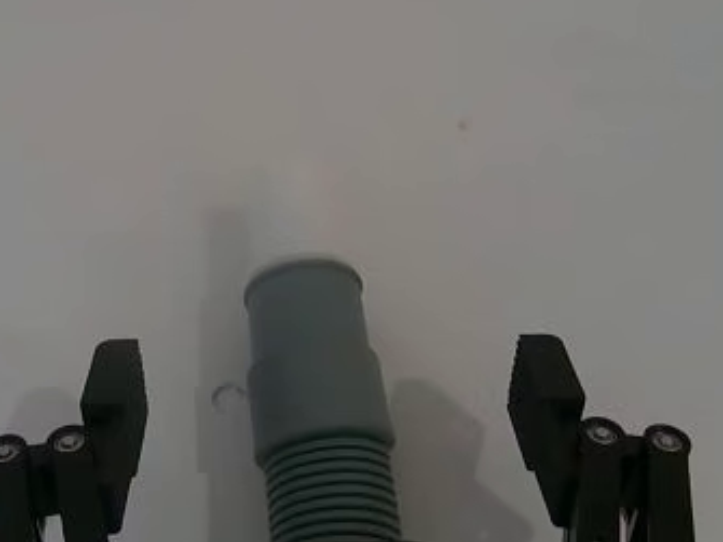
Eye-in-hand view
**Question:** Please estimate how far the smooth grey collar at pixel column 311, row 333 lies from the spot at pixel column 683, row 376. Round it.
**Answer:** 8 cm

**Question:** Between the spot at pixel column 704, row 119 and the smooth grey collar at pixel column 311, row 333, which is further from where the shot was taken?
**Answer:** The spot at pixel column 704, row 119

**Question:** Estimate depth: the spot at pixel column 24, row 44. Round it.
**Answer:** 25 cm

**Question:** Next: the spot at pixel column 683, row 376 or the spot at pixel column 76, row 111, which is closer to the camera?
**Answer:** The spot at pixel column 683, row 376

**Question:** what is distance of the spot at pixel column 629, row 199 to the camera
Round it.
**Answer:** 21 cm

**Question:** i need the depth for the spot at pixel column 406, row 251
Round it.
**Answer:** 21 cm

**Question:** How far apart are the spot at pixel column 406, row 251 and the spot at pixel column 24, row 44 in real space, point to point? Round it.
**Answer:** 14 cm

